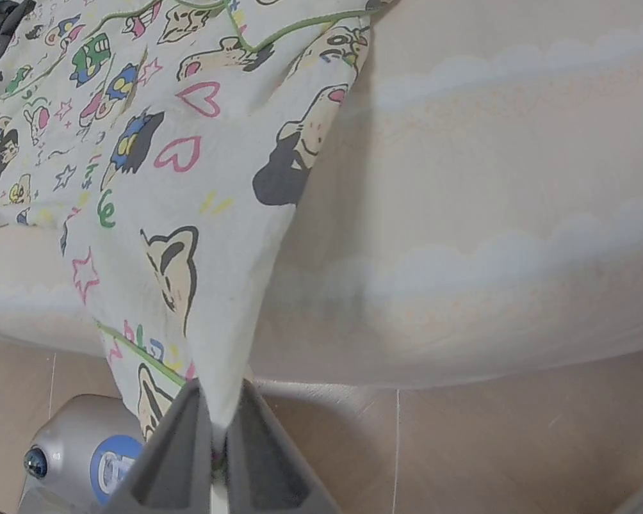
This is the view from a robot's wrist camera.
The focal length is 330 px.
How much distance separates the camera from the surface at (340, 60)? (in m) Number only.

0.117

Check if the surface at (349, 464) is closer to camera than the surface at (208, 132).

no

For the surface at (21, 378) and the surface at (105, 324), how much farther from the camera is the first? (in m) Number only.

0.572

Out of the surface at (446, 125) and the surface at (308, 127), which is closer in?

surface at (308, 127)

